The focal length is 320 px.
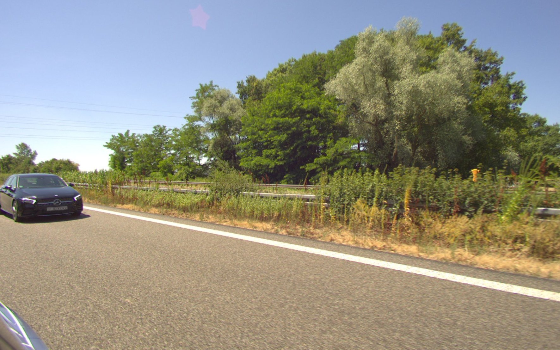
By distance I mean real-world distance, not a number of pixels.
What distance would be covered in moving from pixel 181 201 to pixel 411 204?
25.8ft

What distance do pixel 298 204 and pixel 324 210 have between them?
688 millimetres

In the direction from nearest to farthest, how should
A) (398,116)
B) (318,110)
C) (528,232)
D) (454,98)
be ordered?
1. (528,232)
2. (454,98)
3. (398,116)
4. (318,110)

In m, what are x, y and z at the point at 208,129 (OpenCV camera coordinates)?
(-10.94, -6.74, 47.49)

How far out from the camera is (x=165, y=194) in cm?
1298

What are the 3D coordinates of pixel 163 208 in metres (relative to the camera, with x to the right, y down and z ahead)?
(-4.44, 1.24, 11.87)

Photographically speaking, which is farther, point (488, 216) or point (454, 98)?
point (454, 98)

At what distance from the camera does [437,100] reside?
96.5ft

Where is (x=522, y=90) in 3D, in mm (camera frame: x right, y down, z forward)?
(33818, -11538, 45158)

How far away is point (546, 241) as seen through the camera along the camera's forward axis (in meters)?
5.53

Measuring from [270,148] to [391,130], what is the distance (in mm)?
14962

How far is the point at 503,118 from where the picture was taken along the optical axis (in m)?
46.0

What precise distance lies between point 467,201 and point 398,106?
2604cm

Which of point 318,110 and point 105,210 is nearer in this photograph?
point 105,210

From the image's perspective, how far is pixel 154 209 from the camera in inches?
461

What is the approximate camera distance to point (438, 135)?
29996 millimetres

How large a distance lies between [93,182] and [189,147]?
34.9 m

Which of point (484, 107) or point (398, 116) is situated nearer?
point (398, 116)

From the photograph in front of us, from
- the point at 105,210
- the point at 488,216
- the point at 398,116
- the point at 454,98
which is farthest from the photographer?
the point at 398,116

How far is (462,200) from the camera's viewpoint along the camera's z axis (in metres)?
6.52

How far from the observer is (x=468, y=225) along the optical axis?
231 inches

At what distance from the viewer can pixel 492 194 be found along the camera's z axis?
6.24 m

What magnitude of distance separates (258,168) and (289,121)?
9369 millimetres
